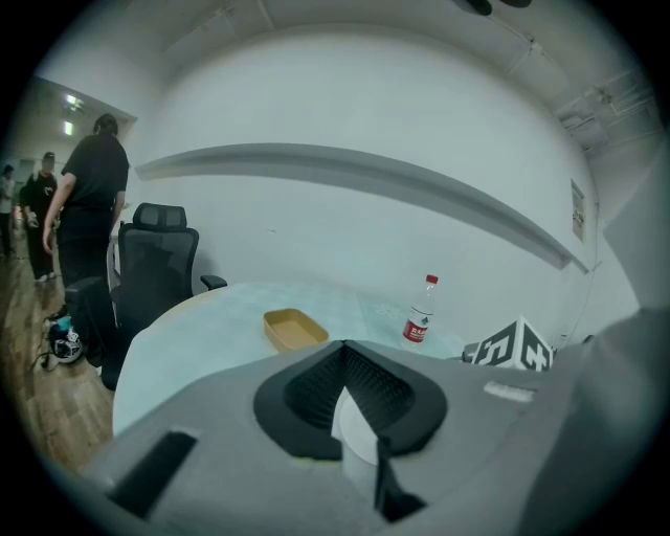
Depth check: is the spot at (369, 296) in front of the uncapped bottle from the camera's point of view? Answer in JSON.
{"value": null}
